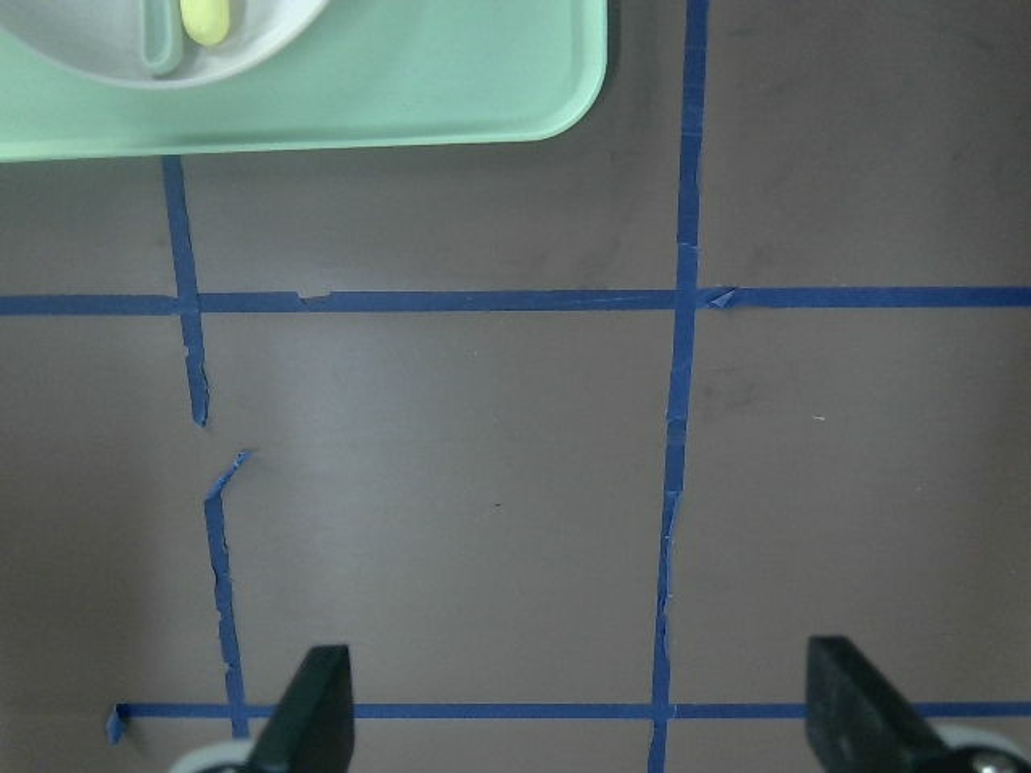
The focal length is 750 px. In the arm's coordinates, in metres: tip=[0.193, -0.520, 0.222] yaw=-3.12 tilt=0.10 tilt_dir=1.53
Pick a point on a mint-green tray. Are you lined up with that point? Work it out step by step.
Mint-green tray: pixel (384, 71)
Going straight down, the gripper lands at: (547, 409)
Offset right in the picture: about -0.071 m
Offset up in the picture: about 0.162 m
Picture right, in the arm's axes = (cos(yaw), sin(yaw)) = (cos(-3.12), sin(-3.12)) = (-1.000, -0.022)
Picture up, in the arm's axes = (-sin(yaw), cos(yaw)) = (0.022, -1.000)
Move = offset right * picture right + offset up * picture up = -0.071 * (-1.000, -0.022) + 0.162 * (0.022, -1.000) = (0.075, -0.160) m
New position = tip + move = (0.193, -0.520) + (0.075, -0.160) = (0.268, -0.680) m
Distance to move = sqrt(0.075^2 + (-0.160)^2) = 0.177 m
Lined up (within 0.02 m)? 0.177 >= 0.02, so no
